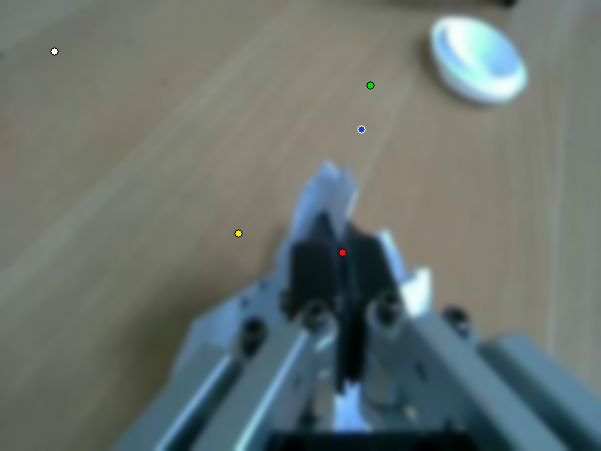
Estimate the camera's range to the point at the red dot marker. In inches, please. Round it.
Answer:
5
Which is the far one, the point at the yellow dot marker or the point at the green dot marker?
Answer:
point at the green dot marker
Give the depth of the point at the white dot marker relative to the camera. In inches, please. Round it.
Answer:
10
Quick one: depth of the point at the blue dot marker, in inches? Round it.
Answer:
10
